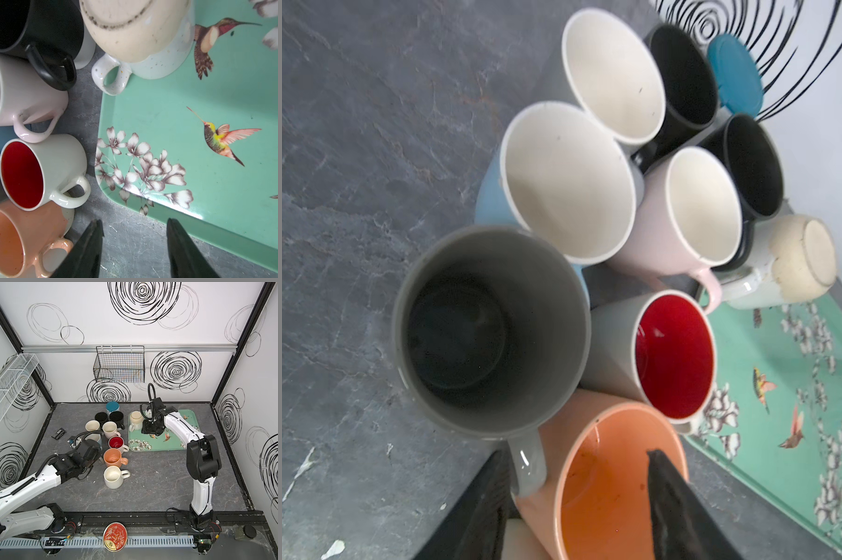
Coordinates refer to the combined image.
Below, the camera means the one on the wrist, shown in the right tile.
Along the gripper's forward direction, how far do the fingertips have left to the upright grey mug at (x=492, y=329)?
12.5cm
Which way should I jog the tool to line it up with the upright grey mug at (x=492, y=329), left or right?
left
